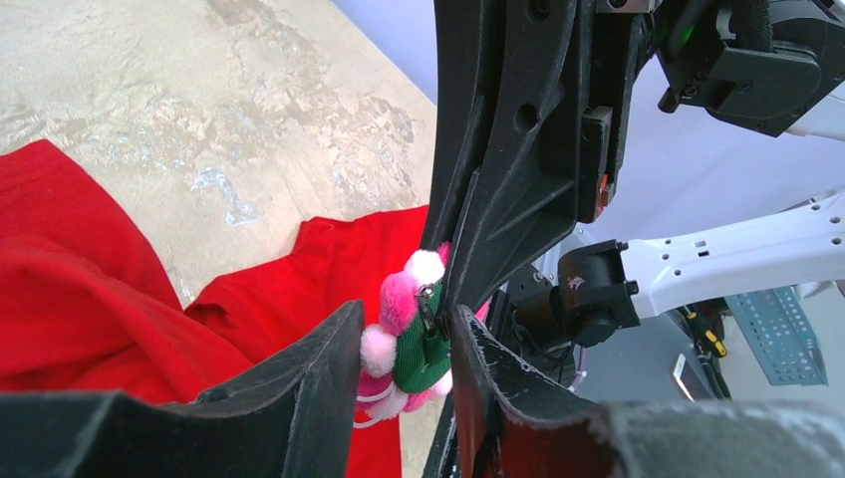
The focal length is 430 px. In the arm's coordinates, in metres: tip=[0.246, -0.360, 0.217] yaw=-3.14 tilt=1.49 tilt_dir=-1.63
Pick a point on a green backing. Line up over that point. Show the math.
Green backing: pixel (416, 359)
Where the gripper would land: (406, 311)
Gap right in the image ≈ 0.009 m
Gap up in the image ≈ -0.013 m
Image right, in the arm's axes = (cos(yaw), sin(yaw)) = (cos(-3.14), sin(-3.14)) = (-1.000, -0.002)
Image up, in the arm's axes = (-sin(yaw), cos(yaw)) = (0.002, -1.000)
Move = gap right × image right + gap up × image up = 0.009 × (-1.000, -0.002) + (-0.013) × (0.002, -1.000) = (-0.009, 0.013) m
Goal = tip + move = (0.246, -0.360) + (-0.009, 0.013) = (0.237, -0.347) m
Distance to move = √((-0.009)² + 0.013²) = 0.016 m
Already lined up (within 0.02 m)? 0.016 < 0.02, so yes
